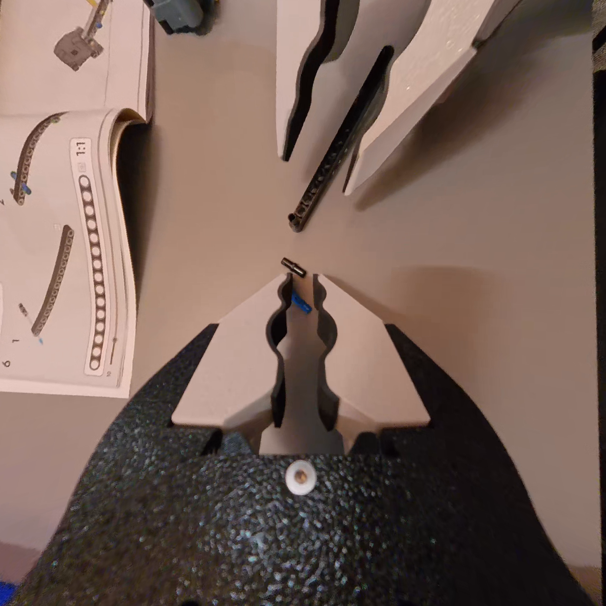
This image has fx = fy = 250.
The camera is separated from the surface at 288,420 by 147 millimetres.
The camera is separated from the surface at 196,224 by 167 millimetres.
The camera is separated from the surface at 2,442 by 164 millimetres.
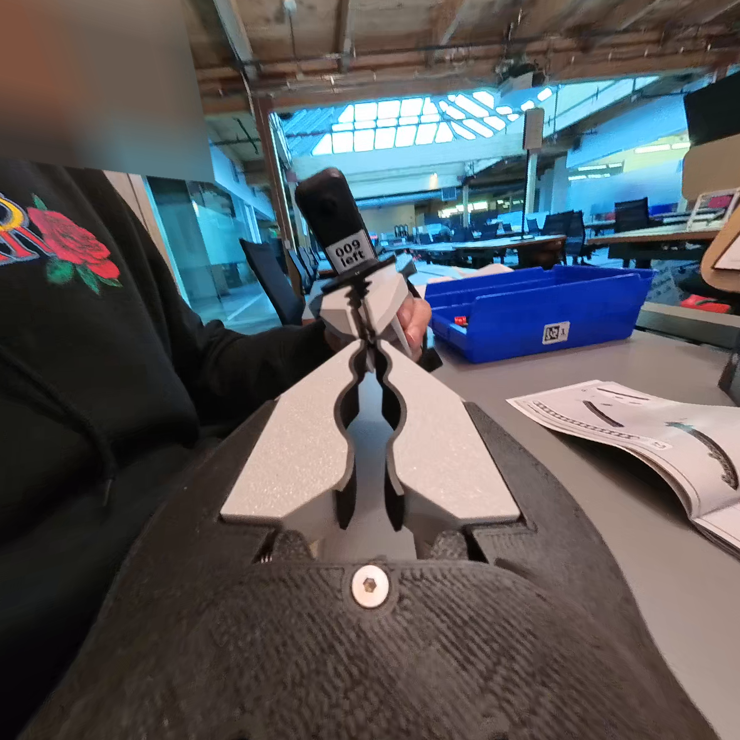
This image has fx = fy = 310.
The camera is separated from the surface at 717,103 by 1323 millimetres.
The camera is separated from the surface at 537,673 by 41 millimetres.
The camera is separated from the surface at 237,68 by 3879 millimetres.
